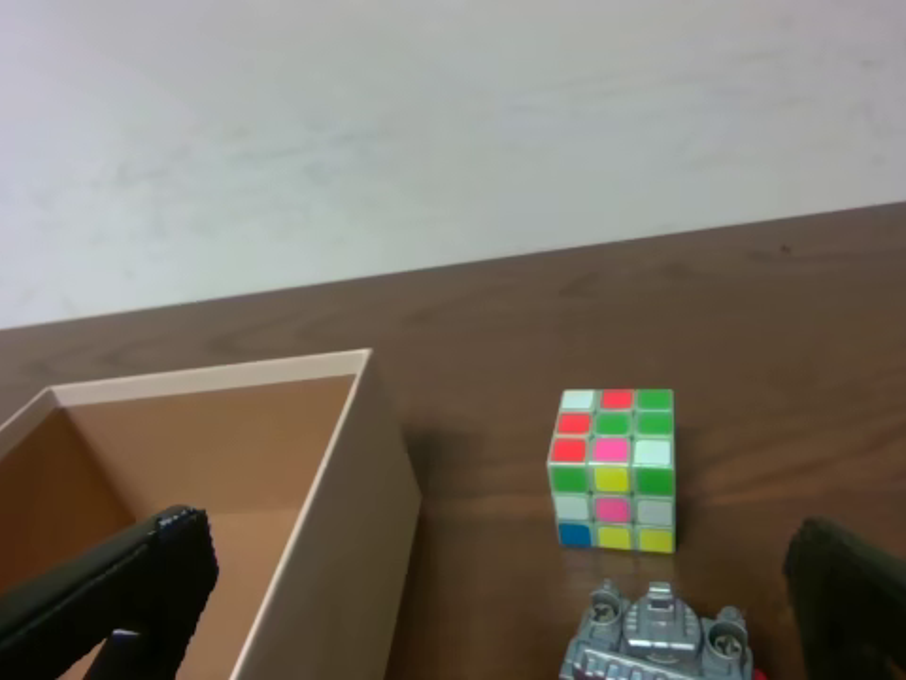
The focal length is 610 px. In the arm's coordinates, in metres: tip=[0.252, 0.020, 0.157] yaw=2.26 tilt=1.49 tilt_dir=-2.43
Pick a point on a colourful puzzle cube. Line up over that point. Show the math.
Colourful puzzle cube: pixel (614, 469)
Spot straight below the gripper: below the image
Offset right in the image ~ 0.027 m
Offset up in the image ~ 0.138 m
Image right, in the arm's axes = (cos(yaw), sin(yaw)) = (cos(2.26), sin(2.26)) = (-0.636, 0.772)
Image up, in the arm's axes = (-sin(yaw), cos(yaw)) = (-0.772, -0.636)
Move = offset right * image right + offset up * image up = 0.027 * (-0.636, 0.772) + 0.138 * (-0.772, -0.636) = (-0.124, -0.067) m
Target = tip + move = (0.252, 0.020) + (-0.124, -0.067) = (0.128, -0.047) m
Length of the move = sqrt((-0.124)**2 + (-0.067)**2) = 0.141 m
Lined up already (within 0.02 m)? 0.141 >= 0.02, so no
